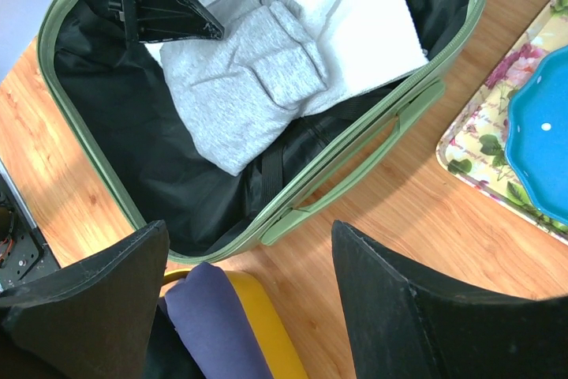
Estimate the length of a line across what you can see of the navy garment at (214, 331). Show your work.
Physical size ≈ 5.0 cm
Edge pixels: (186, 346), (245, 316)
Apparent size = √((245 − 186)² + (346 − 316)²) = 66 px
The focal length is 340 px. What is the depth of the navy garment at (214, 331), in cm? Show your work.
Depth = focal length × physical size / apparent size = 340 × 5.0 / 66 = 25.8 cm
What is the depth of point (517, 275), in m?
0.32
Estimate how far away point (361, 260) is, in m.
0.11
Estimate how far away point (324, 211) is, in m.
0.39
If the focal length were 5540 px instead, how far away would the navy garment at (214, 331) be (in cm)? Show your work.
Depth = focal length × physical size / apparent size = 5540 × 5.0 / 66 = 419.7 cm
